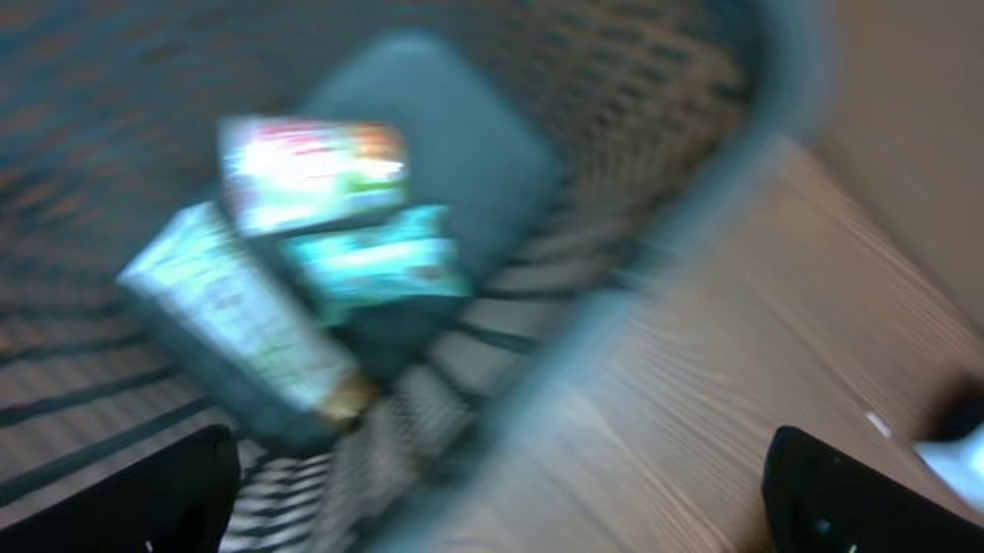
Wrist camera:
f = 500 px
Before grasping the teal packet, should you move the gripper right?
no
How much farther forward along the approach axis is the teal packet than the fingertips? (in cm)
29.4
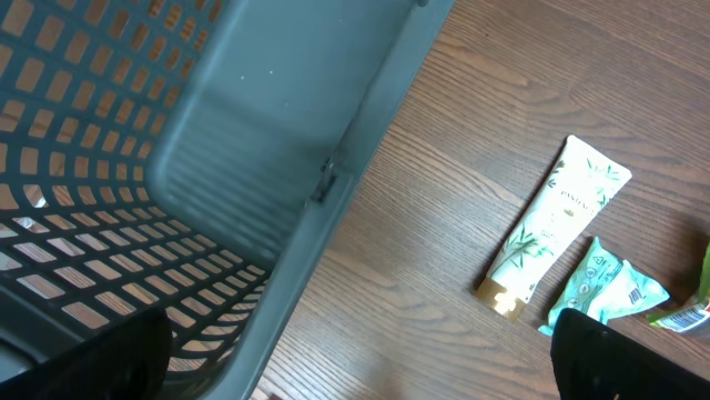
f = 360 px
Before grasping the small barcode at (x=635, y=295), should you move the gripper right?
yes
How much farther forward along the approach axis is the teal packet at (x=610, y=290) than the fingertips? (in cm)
21.4
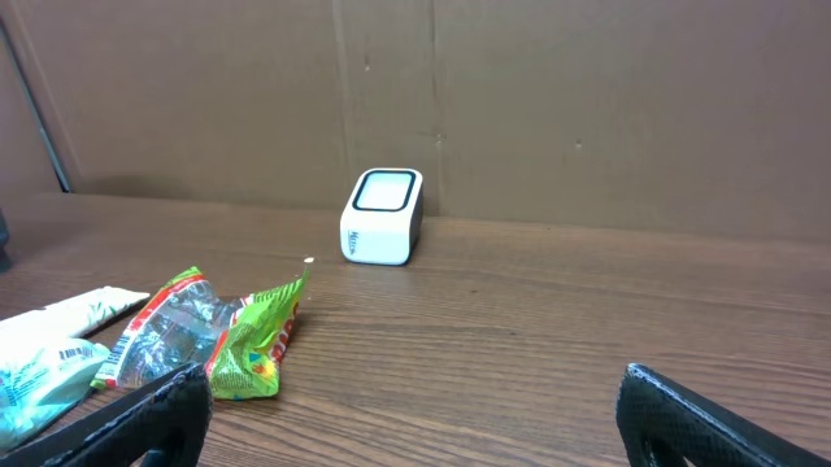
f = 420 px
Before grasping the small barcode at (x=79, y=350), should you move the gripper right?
no
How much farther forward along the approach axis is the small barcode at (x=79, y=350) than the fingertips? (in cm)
20.1
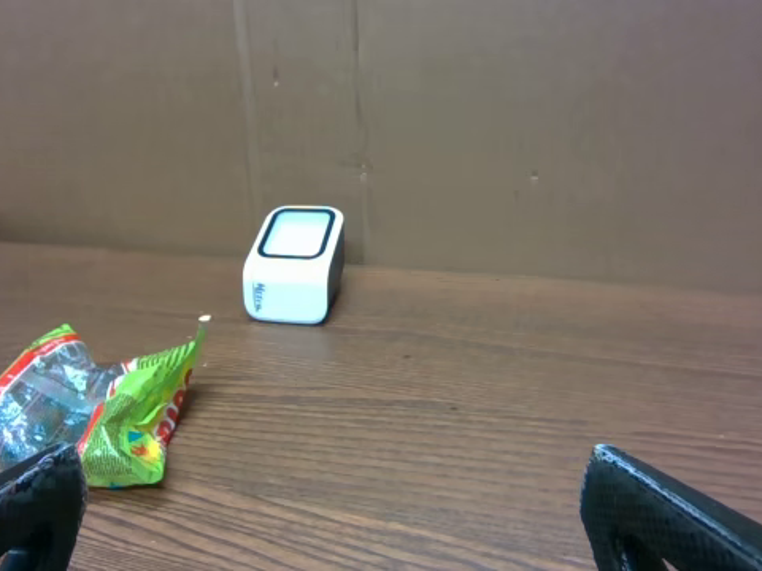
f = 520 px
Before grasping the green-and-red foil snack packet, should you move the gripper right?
no
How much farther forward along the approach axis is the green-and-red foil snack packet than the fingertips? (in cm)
22.7
